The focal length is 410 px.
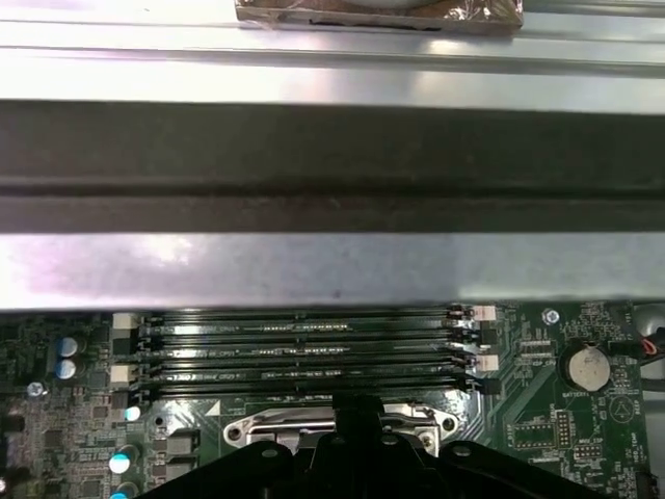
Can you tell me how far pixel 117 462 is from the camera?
16.6 centimetres

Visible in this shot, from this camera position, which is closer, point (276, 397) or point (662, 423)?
point (276, 397)

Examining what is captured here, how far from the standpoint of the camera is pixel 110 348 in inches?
6.44

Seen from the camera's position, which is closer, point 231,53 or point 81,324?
point 81,324

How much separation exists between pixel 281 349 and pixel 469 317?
84 millimetres

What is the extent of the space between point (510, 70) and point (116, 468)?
278 mm

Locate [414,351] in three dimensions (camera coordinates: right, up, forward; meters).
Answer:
(0.038, -0.044, 0.187)

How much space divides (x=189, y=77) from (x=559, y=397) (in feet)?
0.806

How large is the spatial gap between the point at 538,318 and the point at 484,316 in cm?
3.9

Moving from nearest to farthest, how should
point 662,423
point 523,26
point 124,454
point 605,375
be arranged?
point 124,454 < point 605,375 < point 662,423 < point 523,26

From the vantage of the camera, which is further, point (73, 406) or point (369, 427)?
point (73, 406)

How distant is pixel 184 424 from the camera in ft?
0.583

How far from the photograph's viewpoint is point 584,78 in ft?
0.763

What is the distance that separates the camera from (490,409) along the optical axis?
189 millimetres

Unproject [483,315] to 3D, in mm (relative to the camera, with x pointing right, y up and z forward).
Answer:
(66, -26, 177)

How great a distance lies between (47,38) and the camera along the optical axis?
211mm

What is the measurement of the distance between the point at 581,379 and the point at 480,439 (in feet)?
0.178

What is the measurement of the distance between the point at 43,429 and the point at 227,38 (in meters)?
0.208

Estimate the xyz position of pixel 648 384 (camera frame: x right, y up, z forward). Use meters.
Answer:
(0.166, -0.067, 0.212)

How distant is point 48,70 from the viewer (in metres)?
0.209

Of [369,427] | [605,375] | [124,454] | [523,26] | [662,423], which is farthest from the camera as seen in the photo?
[523,26]

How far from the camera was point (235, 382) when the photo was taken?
0.181 m

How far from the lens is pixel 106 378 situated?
17.7 cm
